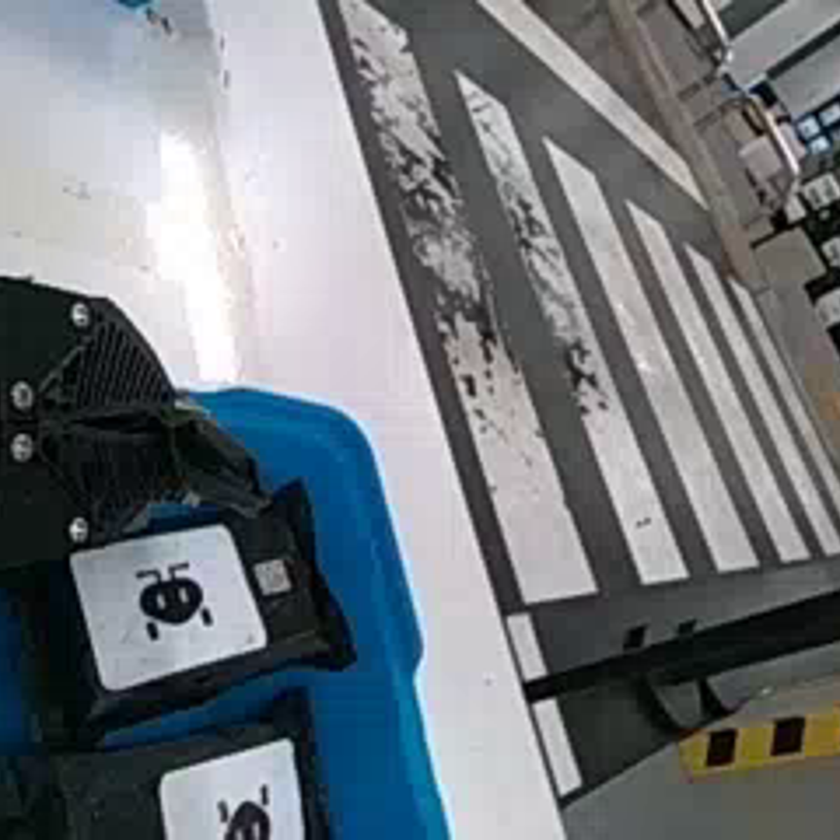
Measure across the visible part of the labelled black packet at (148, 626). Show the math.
Real span: about 11.6 cm
Opposite edges: (25, 664), (319, 574)
Apparent span = sqrt((319 - 25)^2 + (664 - 574)^2) = 307 px
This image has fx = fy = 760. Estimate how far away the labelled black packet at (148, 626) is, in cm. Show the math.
Distance = focal length * real span / apparent span = 760 * 11.6 / 307 = 28.7 cm
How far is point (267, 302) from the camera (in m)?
0.479
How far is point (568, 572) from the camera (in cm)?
216.7
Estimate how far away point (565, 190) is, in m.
3.714
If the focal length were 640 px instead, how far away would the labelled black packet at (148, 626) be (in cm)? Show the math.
Distance = focal length * real span / apparent span = 640 * 11.6 / 307 = 24.2 cm
